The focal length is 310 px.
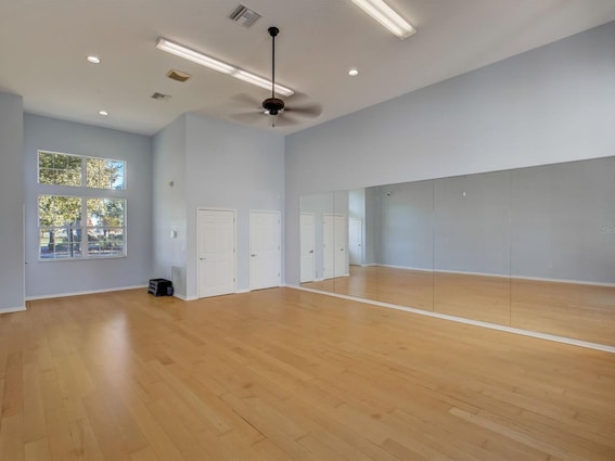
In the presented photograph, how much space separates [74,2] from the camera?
328 cm

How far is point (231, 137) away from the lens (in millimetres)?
7411

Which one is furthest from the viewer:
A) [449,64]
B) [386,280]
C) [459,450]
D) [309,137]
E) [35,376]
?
[309,137]

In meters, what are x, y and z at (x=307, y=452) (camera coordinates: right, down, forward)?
(0.00, 1.47, 2.07)

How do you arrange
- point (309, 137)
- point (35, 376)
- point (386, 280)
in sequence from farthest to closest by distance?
1. point (309, 137)
2. point (386, 280)
3. point (35, 376)

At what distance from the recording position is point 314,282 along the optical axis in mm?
7775

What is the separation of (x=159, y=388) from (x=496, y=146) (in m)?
5.47

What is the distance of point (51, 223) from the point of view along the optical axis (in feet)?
22.4

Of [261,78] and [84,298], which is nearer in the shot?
[261,78]

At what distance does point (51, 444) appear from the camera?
2.09 metres

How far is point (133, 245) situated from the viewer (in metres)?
8.01

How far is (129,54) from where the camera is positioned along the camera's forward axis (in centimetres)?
431

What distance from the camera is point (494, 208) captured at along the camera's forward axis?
514 centimetres

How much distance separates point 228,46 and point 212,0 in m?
0.84

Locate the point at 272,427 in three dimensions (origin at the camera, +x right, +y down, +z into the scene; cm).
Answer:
(-27, 148, 233)

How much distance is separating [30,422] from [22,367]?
4.60 ft

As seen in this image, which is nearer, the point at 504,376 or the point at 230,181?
the point at 504,376

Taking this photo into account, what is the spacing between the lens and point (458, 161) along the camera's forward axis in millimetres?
5297

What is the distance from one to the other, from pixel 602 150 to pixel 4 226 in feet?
30.7

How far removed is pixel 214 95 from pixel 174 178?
2351mm

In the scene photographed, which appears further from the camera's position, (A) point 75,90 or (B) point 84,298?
(B) point 84,298

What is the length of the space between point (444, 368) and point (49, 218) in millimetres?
8264

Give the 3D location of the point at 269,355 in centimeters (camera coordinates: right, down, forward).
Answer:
(-46, 149, 370)
